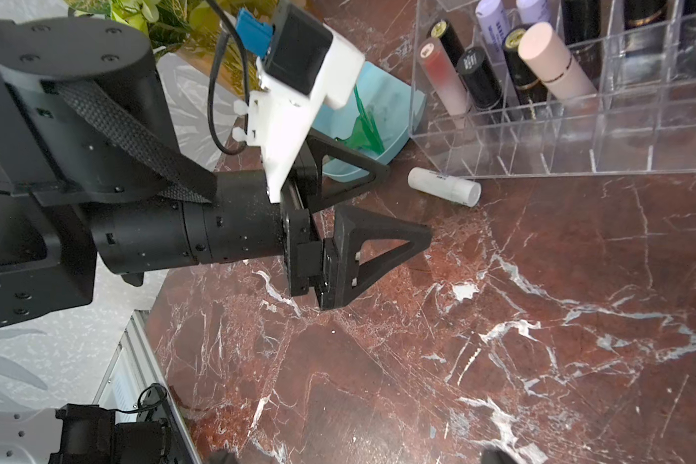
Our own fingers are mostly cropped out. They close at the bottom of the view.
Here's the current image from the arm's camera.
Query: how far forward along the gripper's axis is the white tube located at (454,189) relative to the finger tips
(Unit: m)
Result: 0.219 meters forward.
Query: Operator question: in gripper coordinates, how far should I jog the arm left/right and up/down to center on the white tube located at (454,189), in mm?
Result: Move 81 millimeters right and 21 millimeters up.
